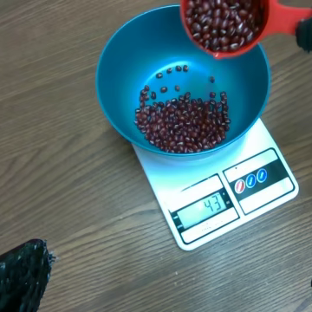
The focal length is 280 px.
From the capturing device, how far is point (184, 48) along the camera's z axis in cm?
33.5

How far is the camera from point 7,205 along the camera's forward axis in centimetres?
35.5

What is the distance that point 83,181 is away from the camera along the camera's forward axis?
1.162 feet

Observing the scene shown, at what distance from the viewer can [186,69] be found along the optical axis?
1.119 feet

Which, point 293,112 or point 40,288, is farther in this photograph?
point 293,112

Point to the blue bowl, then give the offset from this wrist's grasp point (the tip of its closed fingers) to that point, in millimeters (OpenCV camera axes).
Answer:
(116, 78), offset (-51, -117, 213)

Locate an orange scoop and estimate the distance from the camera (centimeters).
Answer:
(224,24), 18.7 centimeters

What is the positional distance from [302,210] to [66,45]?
393 millimetres

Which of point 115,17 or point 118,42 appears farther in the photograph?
point 115,17

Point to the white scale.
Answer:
(164, 173)

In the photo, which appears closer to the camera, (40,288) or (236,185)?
(40,288)

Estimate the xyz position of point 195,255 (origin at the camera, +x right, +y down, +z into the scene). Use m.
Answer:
(0.044, 0.111, 0.311)

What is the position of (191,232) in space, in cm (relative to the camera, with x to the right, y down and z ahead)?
(3.9, 8.4, 30.4)

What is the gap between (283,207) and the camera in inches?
12.42

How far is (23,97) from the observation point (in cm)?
40.4

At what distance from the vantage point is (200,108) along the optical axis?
319 millimetres

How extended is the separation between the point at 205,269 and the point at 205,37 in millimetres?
237

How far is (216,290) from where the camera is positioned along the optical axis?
0.297m

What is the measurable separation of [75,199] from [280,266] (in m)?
0.247

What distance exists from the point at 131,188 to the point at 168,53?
168 millimetres

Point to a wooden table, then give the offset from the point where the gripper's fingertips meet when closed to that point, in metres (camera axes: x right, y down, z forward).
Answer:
(12,173), offset (-0.186, -0.012, 0.273)
